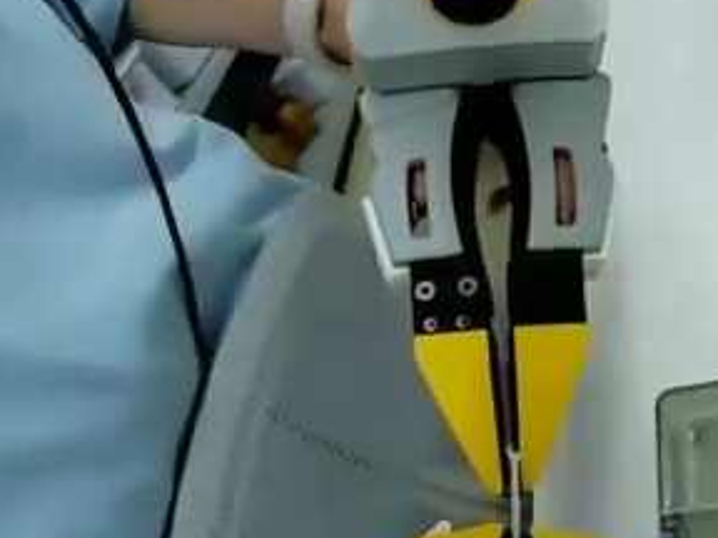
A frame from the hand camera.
Say which is more distant from the camera: the spot at (469, 414) or the spot at (669, 195). Answer in a sentence.
As for the spot at (469, 414) and the spot at (669, 195), the farther away is the spot at (669, 195).
Is the gap between the camera and the spot at (477, 21) smaller than 20 cm? Return a boolean.
True
ok so the spot at (574, 128) and the spot at (395, 449), which one is further away from the camera in this shot
Answer in a sentence.
Of the spot at (574, 128) and the spot at (395, 449), the one farther from the camera is the spot at (395, 449).
Depth reading at the spot at (275, 195)? Measure in cm. No need to be exact. Answer in a sentence.
In this image, the depth of the spot at (275, 195) is roughly 31 cm.
what depth is the spot at (519, 454) at
Measure in cm. No need to be exact. Answer in a sentence.
The distance between the camera and the spot at (519, 454) comes out to 13 cm.
what is distance between the spot at (519, 454) and the spot at (574, 128)
Measure in cm. No need to be exact. Answer in a sentence.
The spot at (519, 454) and the spot at (574, 128) are 10 cm apart.
Tell me how far it is between the spot at (469, 414) and the spot at (477, 21). Measure in cm. No need to be exact. Answer in a sentence.
Measured point to point, the spot at (469, 414) and the spot at (477, 21) are 11 cm apart.
